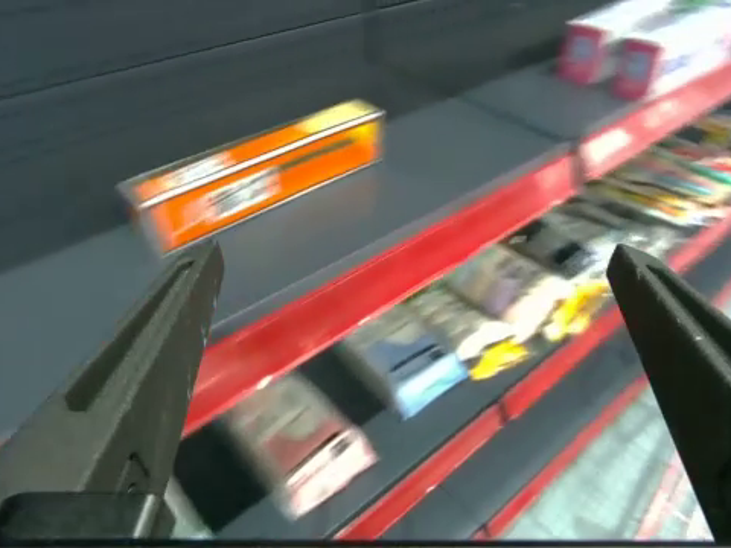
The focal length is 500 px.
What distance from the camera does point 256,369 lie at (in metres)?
0.313

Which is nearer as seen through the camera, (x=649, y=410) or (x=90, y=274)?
(x=90, y=274)

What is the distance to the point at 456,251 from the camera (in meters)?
0.386

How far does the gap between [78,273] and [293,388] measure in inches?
16.31

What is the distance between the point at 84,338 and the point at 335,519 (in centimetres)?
43.3

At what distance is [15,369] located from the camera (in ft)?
0.967

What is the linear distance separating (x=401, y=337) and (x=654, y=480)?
2.761 ft

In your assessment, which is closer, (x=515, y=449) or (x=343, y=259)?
(x=343, y=259)

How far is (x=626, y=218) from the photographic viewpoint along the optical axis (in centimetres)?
96.9

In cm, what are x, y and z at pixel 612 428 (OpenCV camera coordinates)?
(62.6, 39.2, 124.4)

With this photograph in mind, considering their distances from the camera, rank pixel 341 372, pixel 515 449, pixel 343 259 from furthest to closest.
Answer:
pixel 515 449 → pixel 341 372 → pixel 343 259

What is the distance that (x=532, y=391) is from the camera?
0.775 meters

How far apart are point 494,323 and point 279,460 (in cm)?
38.2

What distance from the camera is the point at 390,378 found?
0.712 m

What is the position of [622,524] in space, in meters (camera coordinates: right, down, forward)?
(0.573, 0.560, 1.092)

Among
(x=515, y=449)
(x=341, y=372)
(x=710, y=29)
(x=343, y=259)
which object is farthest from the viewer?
(x=515, y=449)

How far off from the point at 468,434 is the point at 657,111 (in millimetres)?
474

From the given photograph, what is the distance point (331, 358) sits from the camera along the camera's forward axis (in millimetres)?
785

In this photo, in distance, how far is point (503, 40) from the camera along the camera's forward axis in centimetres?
67.5

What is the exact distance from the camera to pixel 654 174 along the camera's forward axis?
1.119 meters

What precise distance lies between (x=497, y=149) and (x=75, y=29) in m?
0.387

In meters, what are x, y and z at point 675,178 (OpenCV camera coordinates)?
(0.699, -0.214, 1.111)

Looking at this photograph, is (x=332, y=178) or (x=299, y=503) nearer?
(x=332, y=178)
